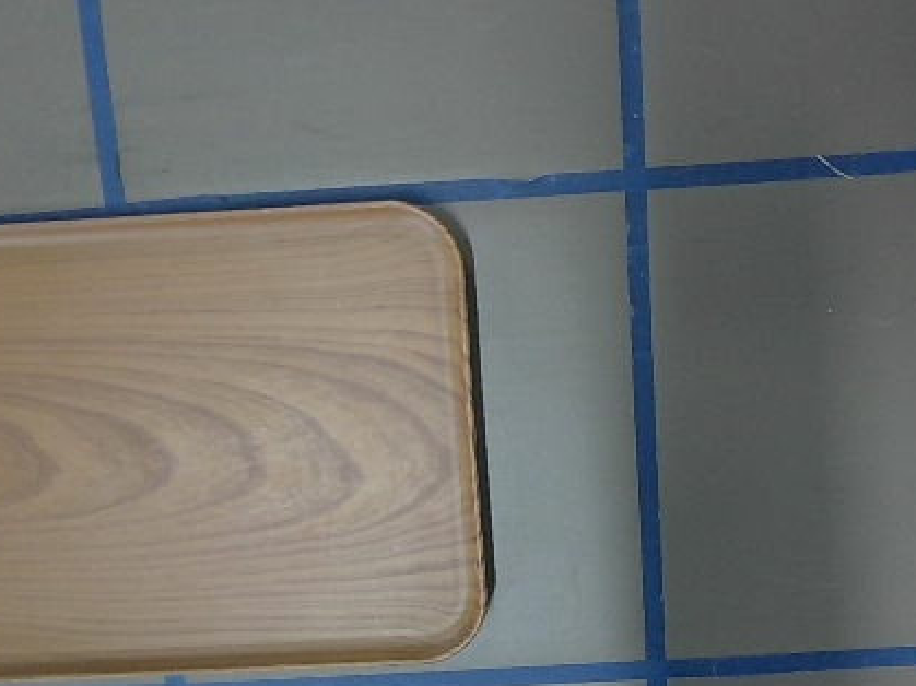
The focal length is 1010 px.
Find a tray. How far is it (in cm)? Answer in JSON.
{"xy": [167, 442], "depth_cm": 49.2}
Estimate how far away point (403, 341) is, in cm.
48.2
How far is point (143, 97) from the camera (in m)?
0.467
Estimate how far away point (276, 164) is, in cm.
47.1
